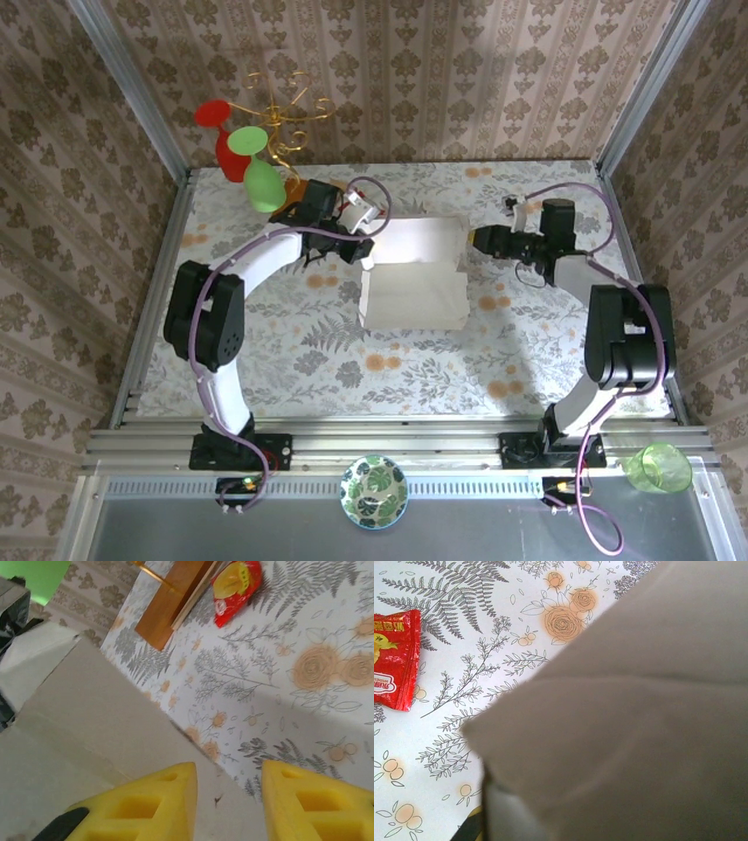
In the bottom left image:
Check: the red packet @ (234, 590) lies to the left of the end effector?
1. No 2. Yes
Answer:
1
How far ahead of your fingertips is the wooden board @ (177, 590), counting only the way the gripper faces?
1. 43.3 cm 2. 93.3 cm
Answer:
1
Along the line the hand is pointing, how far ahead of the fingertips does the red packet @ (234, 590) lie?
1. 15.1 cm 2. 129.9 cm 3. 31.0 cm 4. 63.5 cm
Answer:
3
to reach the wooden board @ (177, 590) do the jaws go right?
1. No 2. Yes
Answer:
1
